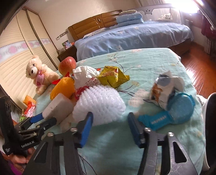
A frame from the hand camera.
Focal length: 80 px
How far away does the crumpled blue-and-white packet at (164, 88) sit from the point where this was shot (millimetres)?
96 millimetres
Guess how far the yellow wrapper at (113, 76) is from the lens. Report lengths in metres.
0.150 metres
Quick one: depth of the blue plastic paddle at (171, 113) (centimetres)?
9.0 centimetres
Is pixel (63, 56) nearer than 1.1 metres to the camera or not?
nope
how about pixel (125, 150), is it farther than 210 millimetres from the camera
nope
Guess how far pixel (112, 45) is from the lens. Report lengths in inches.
17.3 inches
